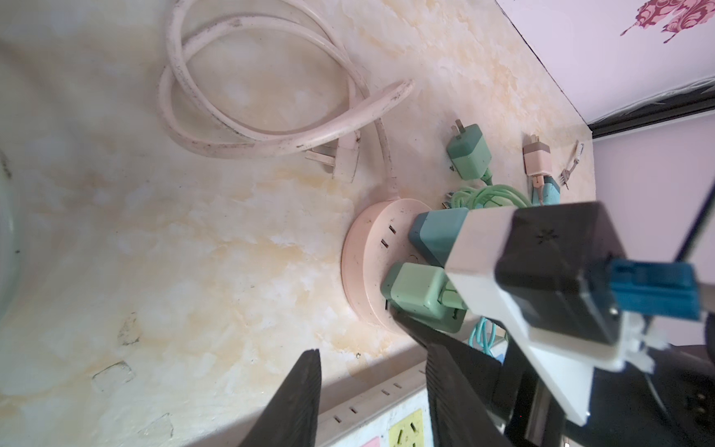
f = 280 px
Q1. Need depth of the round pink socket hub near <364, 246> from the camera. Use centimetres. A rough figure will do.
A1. about 20 cm

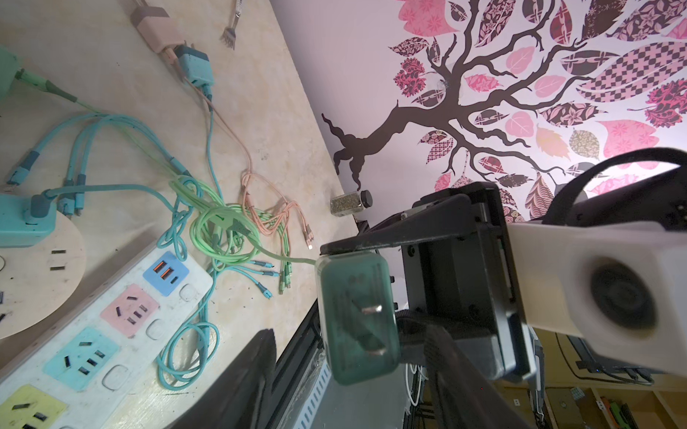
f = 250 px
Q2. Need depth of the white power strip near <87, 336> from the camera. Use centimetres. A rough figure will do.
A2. about 22 cm

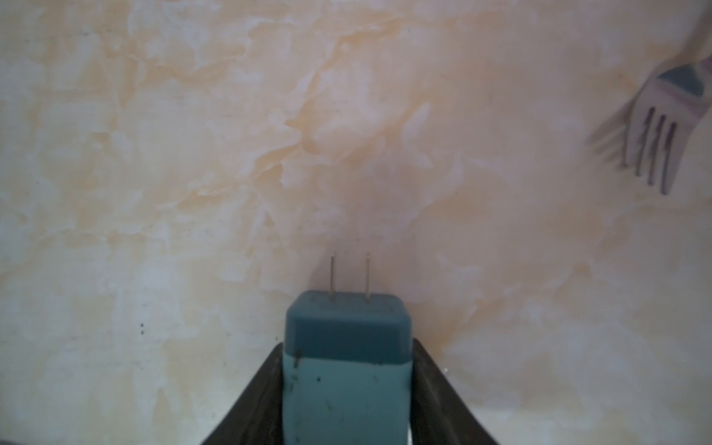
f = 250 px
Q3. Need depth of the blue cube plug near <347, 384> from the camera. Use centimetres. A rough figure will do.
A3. about 8 cm

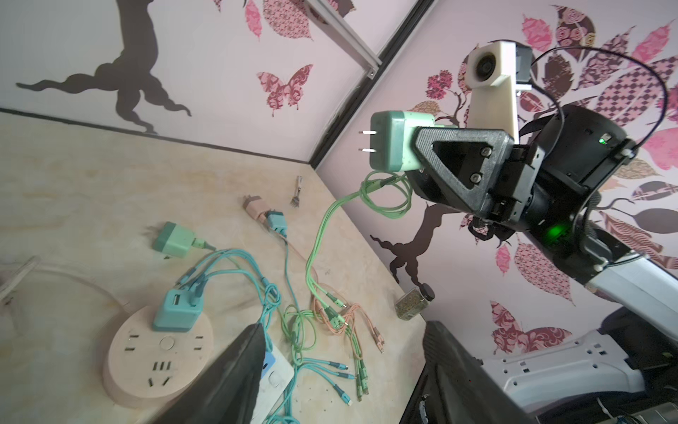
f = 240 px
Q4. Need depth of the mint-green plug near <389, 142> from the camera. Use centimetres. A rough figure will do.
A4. about 17 cm

